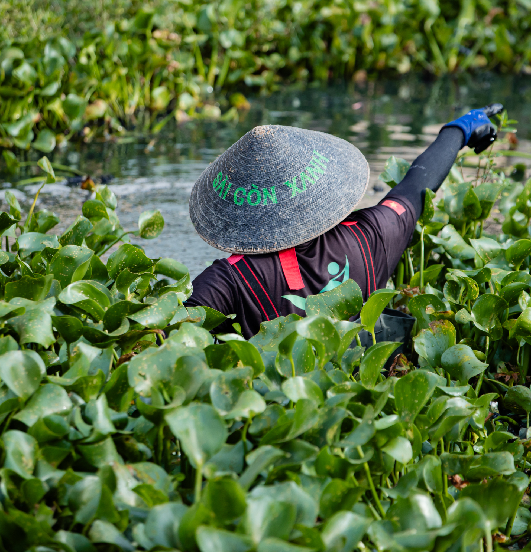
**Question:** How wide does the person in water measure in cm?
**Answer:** 44 centimetres.

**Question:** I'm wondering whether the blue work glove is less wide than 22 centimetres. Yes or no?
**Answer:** Yes.

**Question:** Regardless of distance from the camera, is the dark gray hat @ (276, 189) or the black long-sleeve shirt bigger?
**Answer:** The black long-sleeve shirt.

